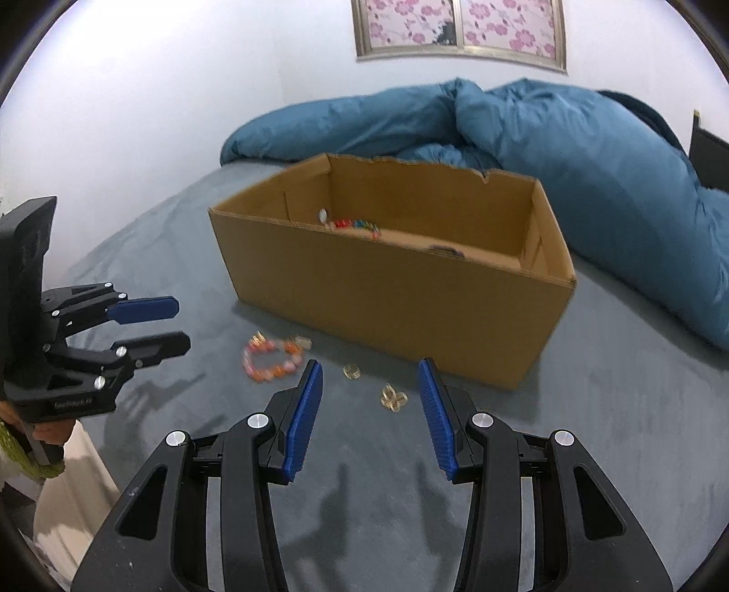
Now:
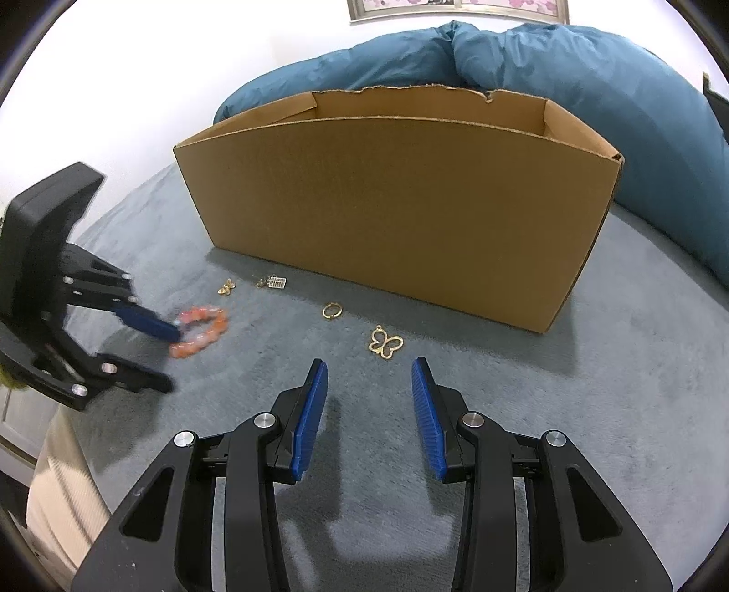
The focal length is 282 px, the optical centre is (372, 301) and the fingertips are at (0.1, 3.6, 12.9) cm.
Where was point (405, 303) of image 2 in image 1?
[407, 366]
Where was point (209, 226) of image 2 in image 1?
[236, 282]
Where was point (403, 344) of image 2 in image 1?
[407, 400]
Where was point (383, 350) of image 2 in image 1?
[392, 404]
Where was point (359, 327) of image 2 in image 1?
[373, 385]
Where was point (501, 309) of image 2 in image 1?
[480, 374]
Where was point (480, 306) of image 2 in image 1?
[465, 371]
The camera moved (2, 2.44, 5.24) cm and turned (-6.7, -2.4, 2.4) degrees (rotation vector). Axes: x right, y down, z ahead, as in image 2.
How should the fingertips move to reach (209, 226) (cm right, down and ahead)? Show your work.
In image 1: (236, 282)
Lens distortion: too large to triangulate
Depth by eye ≈ 22.5 cm
Right of the camera ≈ -15.2 cm
Down from the camera ≈ -7.0 cm
Offset = (right, down, depth) - fingertips = (-15.2, -7.0, 22.5) - (0.1, 3.6, 12.9) = (-15.3, -10.6, 9.6) cm
Would the fingertips close on that exact spot? no
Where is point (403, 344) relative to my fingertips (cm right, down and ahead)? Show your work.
In image 1: (407, 400)
Lens distortion: too large to triangulate
Depth by eye ≈ 15.7 cm
Right of the camera = (x - centre x) × depth / focal length = (403 - 372) × 15.7 / 282 = 1.7 cm
Down from the camera = (y - centre y) × depth / focal length = (344 - 301) × 15.7 / 282 = 2.4 cm
Offset = (right, down, depth) - fingertips = (1.7, 2.4, 15.7) - (0.1, 3.6, 12.9) = (1.6, -1.2, 2.8) cm
Would the fingertips close on that exact spot? no
